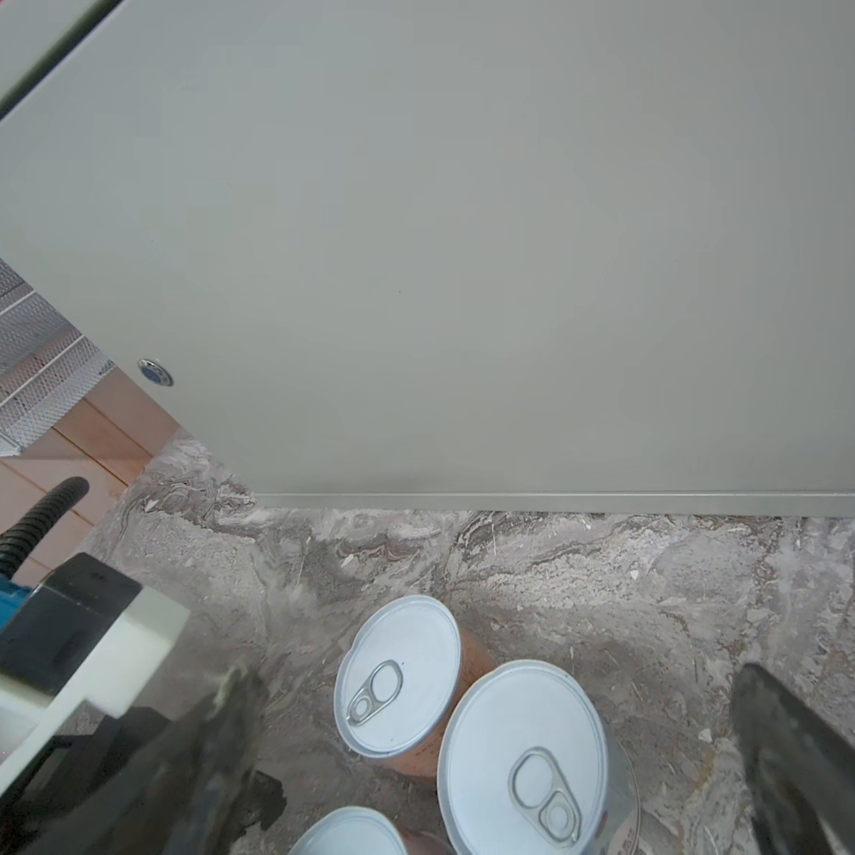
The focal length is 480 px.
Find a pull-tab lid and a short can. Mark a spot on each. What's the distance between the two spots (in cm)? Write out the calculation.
Pull-tab lid: pixel (524, 749), depth ≈ 20.0 cm
Short can: pixel (363, 824), depth ≈ 20.5 cm
Gap across the image ≈ 7.6 cm
Depth gap = 20.5 − 20.0 = 0.5 cm
Distance = √(gap across the image² + depth gap²) = √(7.6² + 0.5²) = 7.6 cm
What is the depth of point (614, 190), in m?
0.184
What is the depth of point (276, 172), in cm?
22.4
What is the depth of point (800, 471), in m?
0.255
